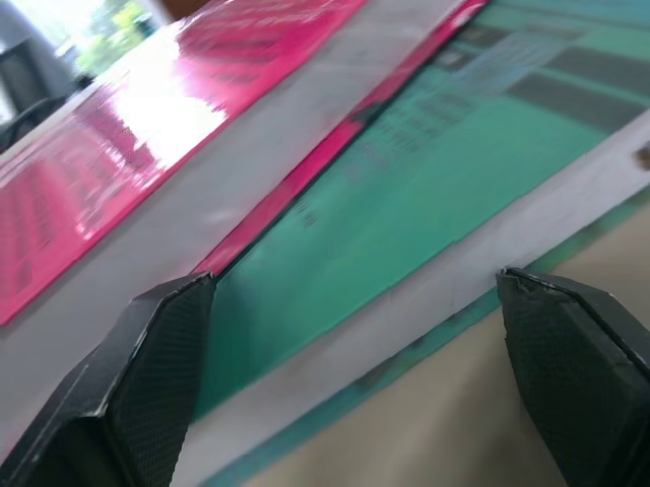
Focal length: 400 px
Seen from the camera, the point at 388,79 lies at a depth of 12.3 cm.
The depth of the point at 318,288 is 9.6 cm.
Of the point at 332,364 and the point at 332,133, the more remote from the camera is the point at 332,133.
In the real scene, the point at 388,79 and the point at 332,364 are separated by 8.6 cm, point to point.
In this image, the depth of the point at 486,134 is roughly 10.0 cm.
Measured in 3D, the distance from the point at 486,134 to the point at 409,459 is 8.0 cm.
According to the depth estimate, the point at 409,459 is 9.0 cm from the camera.
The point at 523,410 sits 8.7 cm from the camera.
